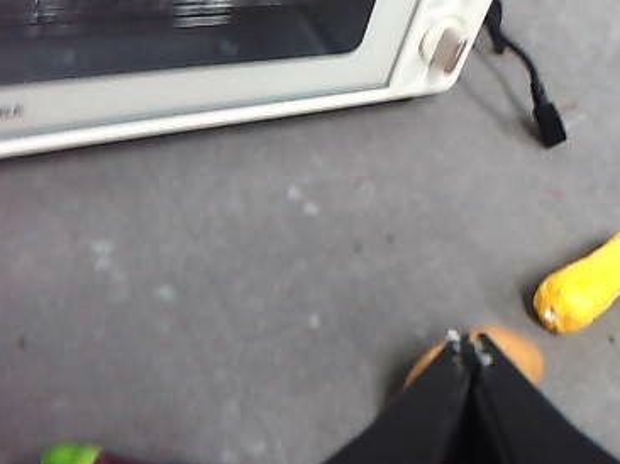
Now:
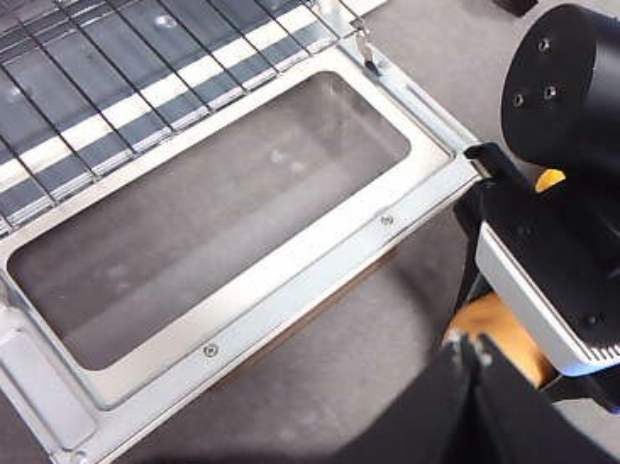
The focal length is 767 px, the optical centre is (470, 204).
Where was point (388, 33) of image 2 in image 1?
[423, 124]
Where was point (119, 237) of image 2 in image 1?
[114, 217]
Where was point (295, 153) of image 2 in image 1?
[311, 196]
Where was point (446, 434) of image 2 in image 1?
on the gripper
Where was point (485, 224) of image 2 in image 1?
moved
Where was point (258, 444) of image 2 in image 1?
[194, 459]
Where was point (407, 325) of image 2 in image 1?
[382, 385]
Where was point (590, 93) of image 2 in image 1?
moved
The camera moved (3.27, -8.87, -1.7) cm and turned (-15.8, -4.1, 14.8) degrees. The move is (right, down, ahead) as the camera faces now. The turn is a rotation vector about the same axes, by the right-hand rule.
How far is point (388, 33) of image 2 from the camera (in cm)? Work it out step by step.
Same point in image 1: (423, 124)
Lens distortion: small
With the camera's turn undone = (423, 124) rotated by (15.8, 4.1, -14.8) degrees = (428, -90)
Parallax in y = -90 − 33 = -123 px
Pixels from centre = -90 − 204 = -294 px
Depth = (focal length × move down − pixels from centre × move ahead) / parallax = (767 × (-8.87) − (-294) × (-1.7)) / (-123) = (-6803.29 − 499.8) / (-123) = -7303.09 / (-123) = 59.4 cm
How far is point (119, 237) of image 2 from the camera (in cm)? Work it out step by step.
Same point in image 1: (114, 217)
Lens distortion: small
With the camera's turn undone = (114, 217) rotated by (15.8, 4.1, -14.8) degrees = (161, 90)
Parallax in y = 90 − 237 = -147 px
Pixels from centre = 90 − 204 = -114 px
Depth = (focal length × move down − pixels from centre × move ahead) / parallax = (767 × (-8.87) − (-114) × (-1.7)) / (-147) = (-6803.29 − 193.8) / (-147) = -6997.09 / (-147) = 47.6 cm
